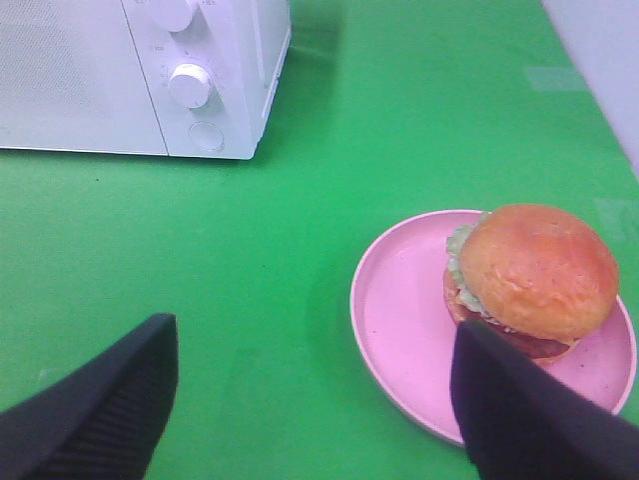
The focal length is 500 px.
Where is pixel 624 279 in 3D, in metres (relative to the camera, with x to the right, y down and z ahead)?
(0.260, 0.049, 0.431)

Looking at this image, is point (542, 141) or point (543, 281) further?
point (542, 141)

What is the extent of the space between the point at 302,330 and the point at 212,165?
0.23m

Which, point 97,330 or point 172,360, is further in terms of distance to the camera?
point 97,330

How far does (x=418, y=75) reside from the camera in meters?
0.65

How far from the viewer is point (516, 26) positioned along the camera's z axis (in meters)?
0.72

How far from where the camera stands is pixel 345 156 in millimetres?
544

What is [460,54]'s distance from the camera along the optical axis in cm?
68.0

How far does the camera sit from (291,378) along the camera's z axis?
0.38 metres

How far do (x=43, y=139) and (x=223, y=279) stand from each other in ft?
0.84

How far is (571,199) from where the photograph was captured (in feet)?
1.63

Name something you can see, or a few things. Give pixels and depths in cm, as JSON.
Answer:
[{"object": "round pink plate", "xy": [399, 311], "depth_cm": 40.8}, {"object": "burger", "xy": [530, 274], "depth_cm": 28.6}]

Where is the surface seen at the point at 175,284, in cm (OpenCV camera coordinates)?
(-12.6, 5.4, 43.4)

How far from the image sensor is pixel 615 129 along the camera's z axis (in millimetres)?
571

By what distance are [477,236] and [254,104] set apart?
11.00 inches

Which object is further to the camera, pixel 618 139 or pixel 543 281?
pixel 618 139

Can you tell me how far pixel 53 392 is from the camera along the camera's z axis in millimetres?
80

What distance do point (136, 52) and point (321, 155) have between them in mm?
208
